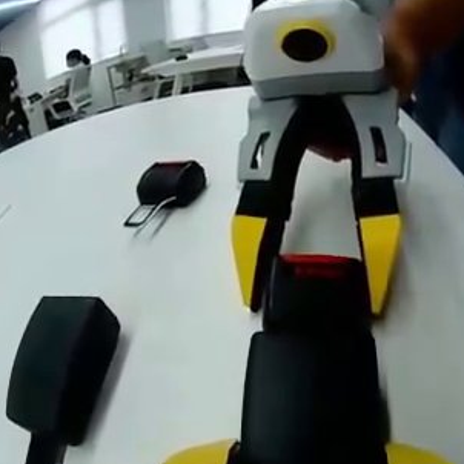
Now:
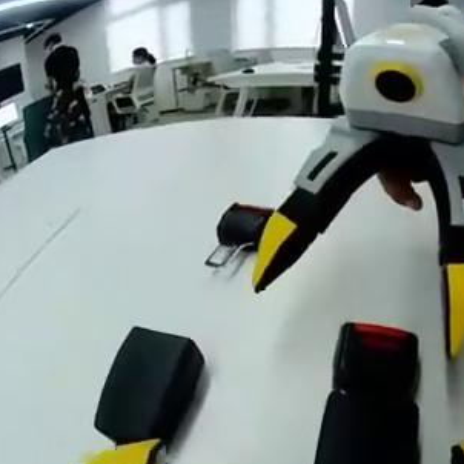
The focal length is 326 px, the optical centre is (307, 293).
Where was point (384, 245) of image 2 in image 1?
[319, 184]
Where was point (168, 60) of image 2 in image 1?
[102, 59]
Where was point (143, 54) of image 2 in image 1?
[77, 56]
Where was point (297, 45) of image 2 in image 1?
[232, 29]
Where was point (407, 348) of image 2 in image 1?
[352, 274]
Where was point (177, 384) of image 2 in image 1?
[85, 351]
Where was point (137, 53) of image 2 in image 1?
[71, 55]
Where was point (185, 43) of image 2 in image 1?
[119, 40]
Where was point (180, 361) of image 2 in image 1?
[88, 324]
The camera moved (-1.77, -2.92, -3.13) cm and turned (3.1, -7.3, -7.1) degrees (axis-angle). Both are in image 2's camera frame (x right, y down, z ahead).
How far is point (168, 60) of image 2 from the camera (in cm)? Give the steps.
In image 1: (102, 59)
Lens distortion: too large to triangulate
Depth ≈ 326.8 cm
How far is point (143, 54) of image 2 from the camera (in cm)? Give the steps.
In image 1: (77, 56)
Lens distortion: too large to triangulate
Depth ≈ 297.2 cm
